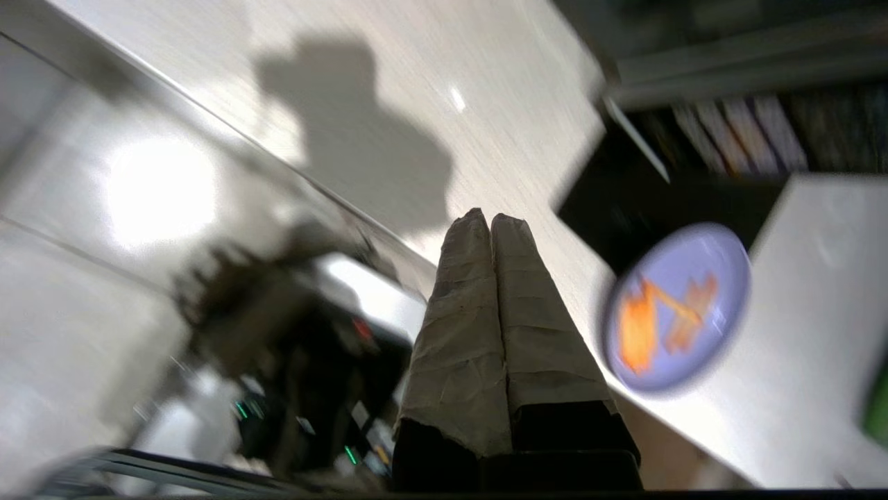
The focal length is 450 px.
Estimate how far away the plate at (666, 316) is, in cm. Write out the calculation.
Actual size ≈ 20.4 cm
Edges: (612, 371), (742, 243)
Apparent size = √((742 - 612)² + (371 - 243)²) = 182 px
Depth = focal length × actual size / apparent size = 450 × 20.4 / 182 = 50.4 cm
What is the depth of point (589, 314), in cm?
45.7
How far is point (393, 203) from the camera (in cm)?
33.6
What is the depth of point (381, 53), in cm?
31.1
